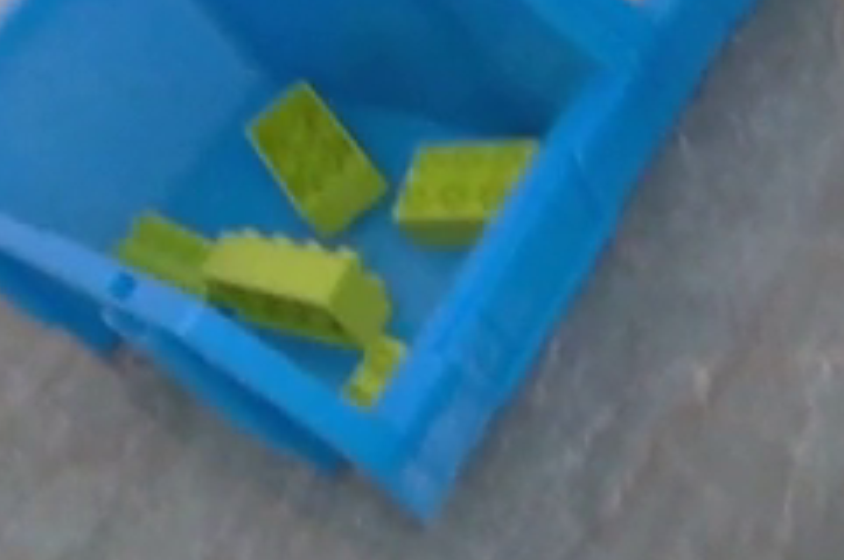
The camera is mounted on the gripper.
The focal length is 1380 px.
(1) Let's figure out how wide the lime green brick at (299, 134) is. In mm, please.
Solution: 32
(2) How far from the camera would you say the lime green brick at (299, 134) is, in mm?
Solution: 534
